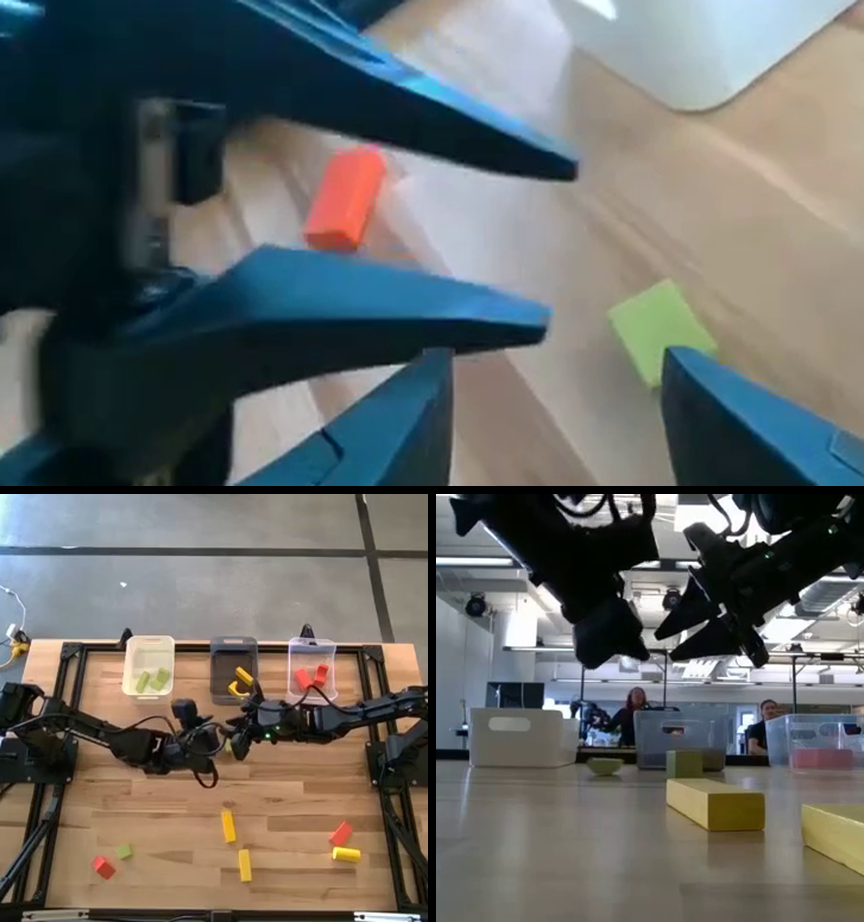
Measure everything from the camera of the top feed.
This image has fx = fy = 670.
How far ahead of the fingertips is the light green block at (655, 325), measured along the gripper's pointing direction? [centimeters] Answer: Around 14.6 centimeters to go.
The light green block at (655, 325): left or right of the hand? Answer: Looks like right.
